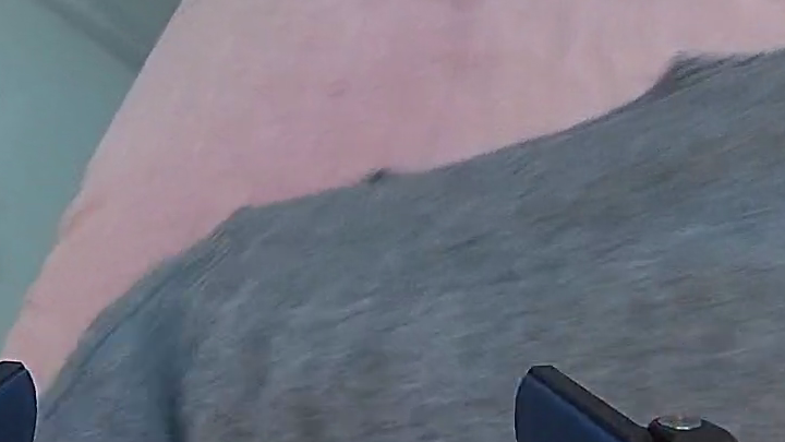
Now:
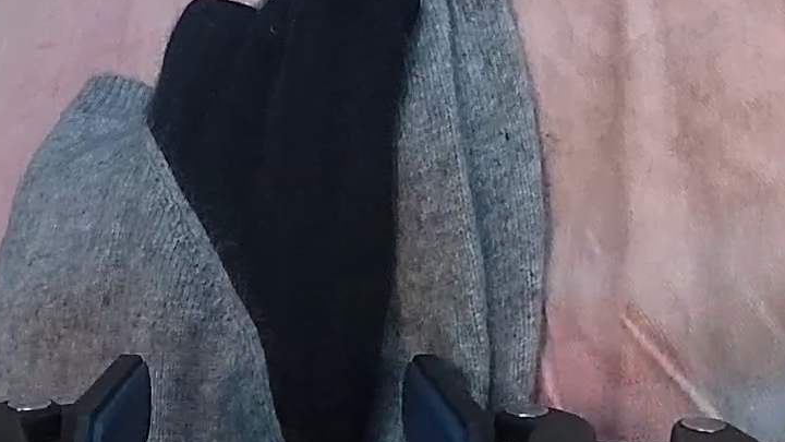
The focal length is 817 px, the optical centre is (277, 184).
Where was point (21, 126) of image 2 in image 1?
[273, 125]
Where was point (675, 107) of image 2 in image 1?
out of view
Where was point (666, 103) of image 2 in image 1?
out of view
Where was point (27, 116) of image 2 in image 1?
[284, 116]
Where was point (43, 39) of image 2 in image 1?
[300, 38]
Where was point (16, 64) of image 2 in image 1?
[253, 60]
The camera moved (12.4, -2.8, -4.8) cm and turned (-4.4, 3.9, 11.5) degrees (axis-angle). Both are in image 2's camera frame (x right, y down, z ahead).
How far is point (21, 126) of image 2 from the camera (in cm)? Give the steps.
Match in image 1: (273, 125)
Lens distortion: too large to triangulate
Depth: about 52.2 cm
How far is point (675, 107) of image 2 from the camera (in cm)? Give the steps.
Match in image 1: out of view, so can't triangulate
Depth: about 13.7 cm
